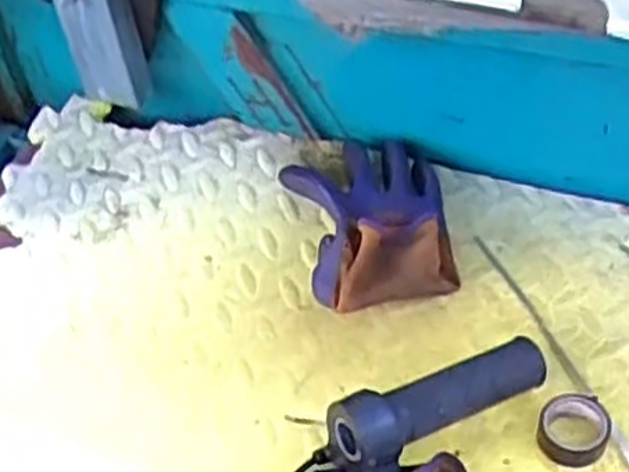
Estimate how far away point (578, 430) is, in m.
0.590
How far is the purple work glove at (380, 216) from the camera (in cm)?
70.4
